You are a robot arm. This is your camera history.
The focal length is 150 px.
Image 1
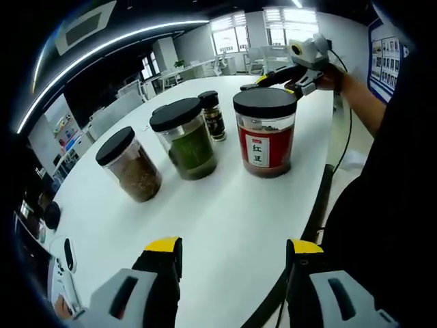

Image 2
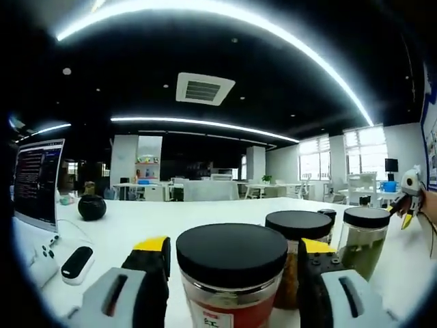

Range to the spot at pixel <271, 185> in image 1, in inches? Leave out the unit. 8.5
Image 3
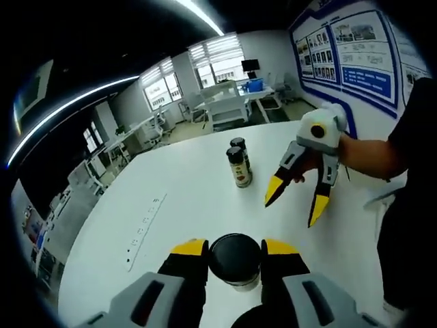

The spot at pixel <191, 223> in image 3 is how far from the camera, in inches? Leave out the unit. 13.5
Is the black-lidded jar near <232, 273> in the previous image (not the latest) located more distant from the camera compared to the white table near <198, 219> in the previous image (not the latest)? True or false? False.
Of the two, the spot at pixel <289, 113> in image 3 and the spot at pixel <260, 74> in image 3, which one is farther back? spot at pixel <260, 74> in image 3
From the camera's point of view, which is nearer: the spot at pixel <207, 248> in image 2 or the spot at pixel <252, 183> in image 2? spot at pixel <207, 248> in image 2
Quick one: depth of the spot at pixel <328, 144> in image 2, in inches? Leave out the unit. 165.1
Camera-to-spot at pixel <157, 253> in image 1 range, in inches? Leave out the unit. 3.0
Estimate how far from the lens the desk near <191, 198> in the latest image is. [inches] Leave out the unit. 16.4
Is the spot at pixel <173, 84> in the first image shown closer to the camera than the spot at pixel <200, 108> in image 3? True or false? False.
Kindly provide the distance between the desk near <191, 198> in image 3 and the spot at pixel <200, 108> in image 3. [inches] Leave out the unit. 76.0
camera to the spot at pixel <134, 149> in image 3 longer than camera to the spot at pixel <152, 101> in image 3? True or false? False.
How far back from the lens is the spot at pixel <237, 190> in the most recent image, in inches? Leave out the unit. 15.4
